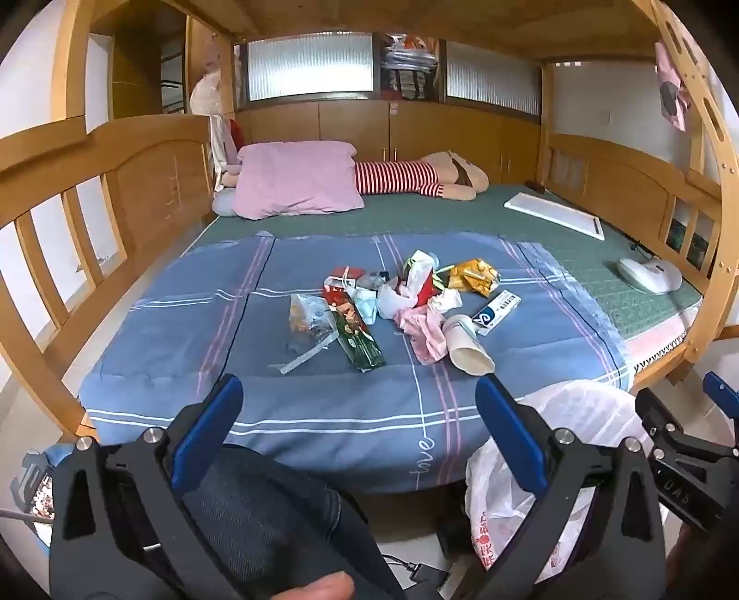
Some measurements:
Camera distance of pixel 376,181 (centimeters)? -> Estimated at 118.1 centimeters.
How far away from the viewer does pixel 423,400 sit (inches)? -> Roughly 13.8 inches.
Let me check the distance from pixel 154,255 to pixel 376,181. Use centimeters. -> I get 92.8 centimeters.
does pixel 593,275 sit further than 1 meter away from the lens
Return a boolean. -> False
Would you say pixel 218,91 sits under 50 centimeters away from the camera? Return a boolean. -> False
